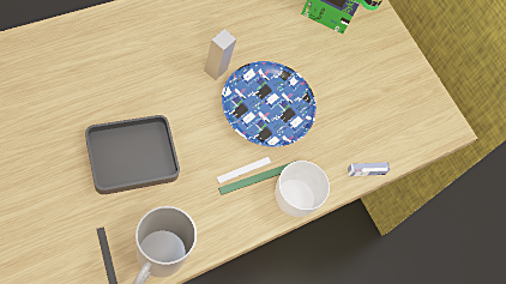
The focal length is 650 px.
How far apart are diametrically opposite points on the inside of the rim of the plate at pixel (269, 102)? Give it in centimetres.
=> approximately 16.8 centimetres
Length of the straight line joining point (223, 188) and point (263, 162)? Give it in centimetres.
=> approximately 8.7 centimetres
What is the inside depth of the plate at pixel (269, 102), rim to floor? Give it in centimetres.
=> approximately 1.4 centimetres
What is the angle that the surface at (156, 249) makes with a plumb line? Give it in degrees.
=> approximately 90°
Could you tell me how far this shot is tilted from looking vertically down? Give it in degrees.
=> approximately 27°
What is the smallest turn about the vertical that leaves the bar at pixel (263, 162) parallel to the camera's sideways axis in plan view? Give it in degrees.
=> approximately 27°
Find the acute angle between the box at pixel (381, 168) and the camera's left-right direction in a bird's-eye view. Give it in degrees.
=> approximately 7°
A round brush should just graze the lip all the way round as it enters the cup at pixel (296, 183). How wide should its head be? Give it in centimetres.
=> approximately 8.4 centimetres
